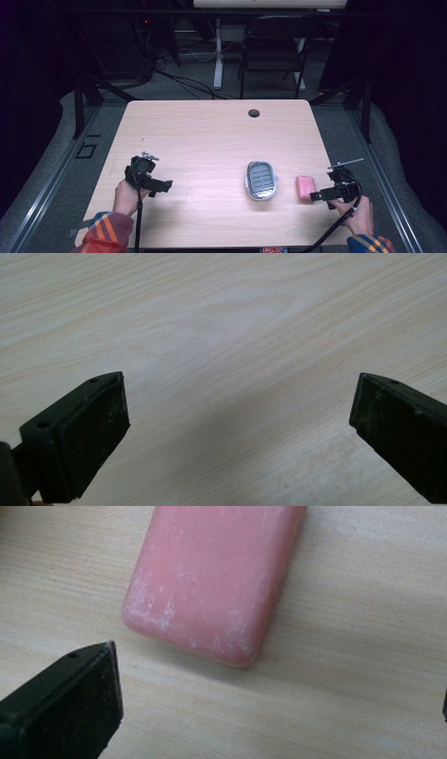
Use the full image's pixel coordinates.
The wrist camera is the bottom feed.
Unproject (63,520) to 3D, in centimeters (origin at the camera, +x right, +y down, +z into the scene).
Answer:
(-7.7, -5.4, 17.0)

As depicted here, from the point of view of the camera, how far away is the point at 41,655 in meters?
0.17

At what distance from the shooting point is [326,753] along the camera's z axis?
137 millimetres

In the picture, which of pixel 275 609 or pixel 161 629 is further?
pixel 275 609

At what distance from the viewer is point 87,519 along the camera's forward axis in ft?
0.55

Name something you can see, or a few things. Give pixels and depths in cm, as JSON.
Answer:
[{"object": "soap", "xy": [219, 553], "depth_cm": 12.0}]

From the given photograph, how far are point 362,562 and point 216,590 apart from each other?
64 millimetres

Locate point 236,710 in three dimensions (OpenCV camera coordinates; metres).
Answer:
(0.006, 0.034, 0.147)

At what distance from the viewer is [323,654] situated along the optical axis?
0.14 m

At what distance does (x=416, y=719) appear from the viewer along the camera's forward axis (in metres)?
0.13

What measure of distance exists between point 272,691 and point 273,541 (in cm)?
6.4

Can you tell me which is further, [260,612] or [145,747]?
[145,747]

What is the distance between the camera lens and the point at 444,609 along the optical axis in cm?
12.9

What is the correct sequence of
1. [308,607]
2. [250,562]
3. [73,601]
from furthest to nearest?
1. [73,601]
2. [308,607]
3. [250,562]

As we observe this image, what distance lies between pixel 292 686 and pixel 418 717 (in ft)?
0.17

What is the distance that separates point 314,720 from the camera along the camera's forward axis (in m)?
0.14

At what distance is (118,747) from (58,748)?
0.316ft

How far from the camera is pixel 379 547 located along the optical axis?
0.444 feet
